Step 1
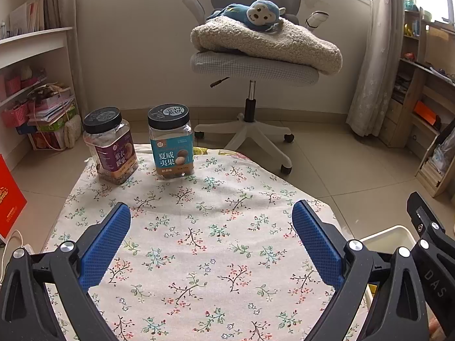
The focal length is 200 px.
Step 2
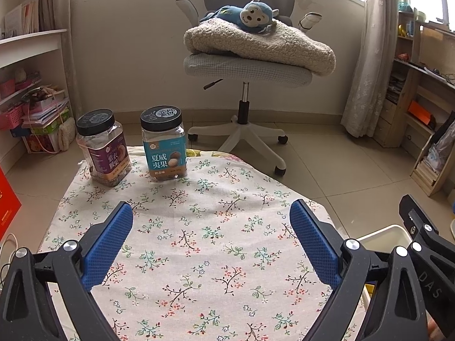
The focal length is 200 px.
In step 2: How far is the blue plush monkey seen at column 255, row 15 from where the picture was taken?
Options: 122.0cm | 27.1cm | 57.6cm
57.6cm
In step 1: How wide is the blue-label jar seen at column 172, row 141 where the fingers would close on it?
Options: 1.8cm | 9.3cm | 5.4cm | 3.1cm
9.3cm
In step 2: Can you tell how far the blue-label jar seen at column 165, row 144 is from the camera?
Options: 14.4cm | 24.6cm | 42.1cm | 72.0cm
42.1cm
